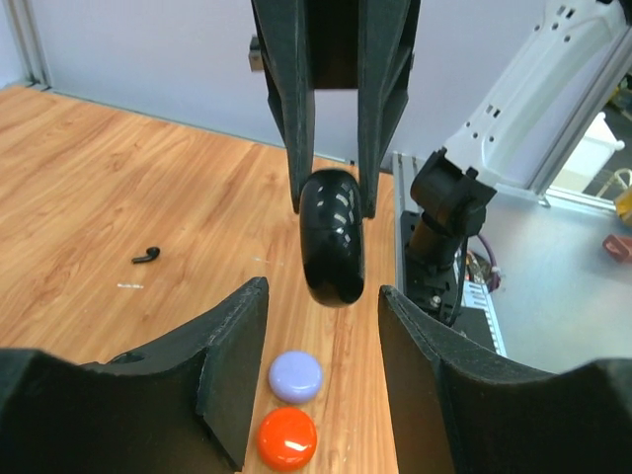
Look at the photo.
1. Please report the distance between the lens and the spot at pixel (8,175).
19.9 inches from the camera.
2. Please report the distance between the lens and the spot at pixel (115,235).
18.2 inches from the camera.
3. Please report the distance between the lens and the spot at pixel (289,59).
5.3 inches from the camera.
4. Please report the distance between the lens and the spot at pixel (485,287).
20.5 inches from the camera.
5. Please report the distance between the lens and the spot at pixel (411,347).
3.5 inches from the camera.
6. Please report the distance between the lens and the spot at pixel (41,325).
14.1 inches from the camera.
